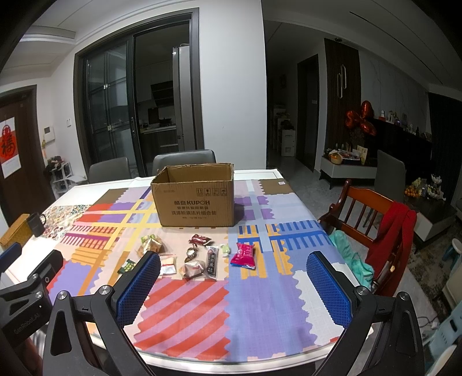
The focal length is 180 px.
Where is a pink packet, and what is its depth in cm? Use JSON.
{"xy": [243, 254], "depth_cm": 39.7}
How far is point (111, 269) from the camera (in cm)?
36.8
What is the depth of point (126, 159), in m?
1.028
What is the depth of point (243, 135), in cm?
160.0
